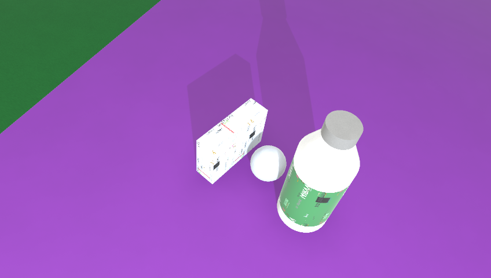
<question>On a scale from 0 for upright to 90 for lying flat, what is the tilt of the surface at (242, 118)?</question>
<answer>Around 90 deg</answer>
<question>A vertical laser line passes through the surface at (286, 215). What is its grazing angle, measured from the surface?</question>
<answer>Around 1 deg</answer>
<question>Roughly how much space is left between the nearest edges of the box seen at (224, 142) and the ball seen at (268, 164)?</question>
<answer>Around 0.5 inches</answer>
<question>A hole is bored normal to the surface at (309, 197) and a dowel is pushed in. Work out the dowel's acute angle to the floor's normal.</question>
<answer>Around 90 deg</answer>
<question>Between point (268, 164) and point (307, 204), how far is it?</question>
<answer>Around 2.7 inches</answer>
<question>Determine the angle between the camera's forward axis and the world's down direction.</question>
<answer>Around 38 deg</answer>
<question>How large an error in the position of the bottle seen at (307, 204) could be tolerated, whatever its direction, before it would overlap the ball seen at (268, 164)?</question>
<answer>Around 0.4 inches</answer>
